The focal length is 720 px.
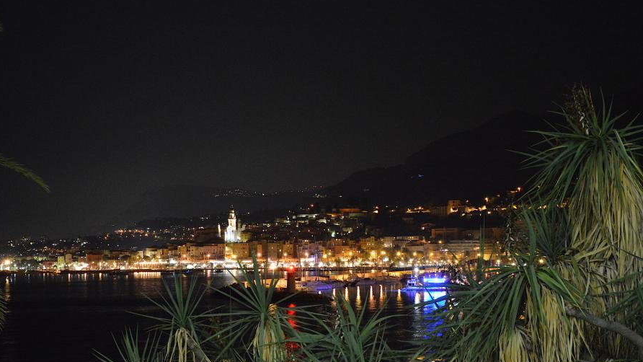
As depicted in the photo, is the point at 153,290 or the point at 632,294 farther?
the point at 153,290

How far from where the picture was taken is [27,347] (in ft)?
115

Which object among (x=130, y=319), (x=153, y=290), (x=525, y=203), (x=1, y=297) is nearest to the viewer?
(x=1, y=297)

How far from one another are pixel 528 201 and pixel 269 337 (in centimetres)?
278

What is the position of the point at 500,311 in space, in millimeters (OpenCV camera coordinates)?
(1231, 894, 4891)

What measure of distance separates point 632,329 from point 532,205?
1.28 metres

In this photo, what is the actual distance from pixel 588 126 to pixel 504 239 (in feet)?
3.68

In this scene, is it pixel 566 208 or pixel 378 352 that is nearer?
pixel 378 352

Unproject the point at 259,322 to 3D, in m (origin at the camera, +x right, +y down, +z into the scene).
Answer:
(-0.45, 1.04, 5.23)

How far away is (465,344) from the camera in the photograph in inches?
205

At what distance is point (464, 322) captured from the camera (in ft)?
16.3

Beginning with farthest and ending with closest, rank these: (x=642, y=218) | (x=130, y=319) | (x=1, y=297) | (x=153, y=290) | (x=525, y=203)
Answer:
1. (x=153, y=290)
2. (x=130, y=319)
3. (x=525, y=203)
4. (x=642, y=218)
5. (x=1, y=297)

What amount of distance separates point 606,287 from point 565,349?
89 centimetres

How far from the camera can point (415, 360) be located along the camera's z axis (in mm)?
5936

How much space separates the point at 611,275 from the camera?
17.9ft

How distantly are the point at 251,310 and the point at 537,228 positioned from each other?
227cm

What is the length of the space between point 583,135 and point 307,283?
73.1 metres

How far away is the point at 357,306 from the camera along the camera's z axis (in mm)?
46945

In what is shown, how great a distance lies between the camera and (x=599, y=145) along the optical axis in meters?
5.53

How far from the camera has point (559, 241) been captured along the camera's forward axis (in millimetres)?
5720

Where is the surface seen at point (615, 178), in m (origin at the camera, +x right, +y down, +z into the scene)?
(2.24, -0.02, 5.42)

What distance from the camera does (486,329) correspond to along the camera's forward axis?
16.6 feet

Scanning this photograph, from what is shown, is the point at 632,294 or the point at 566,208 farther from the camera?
the point at 566,208
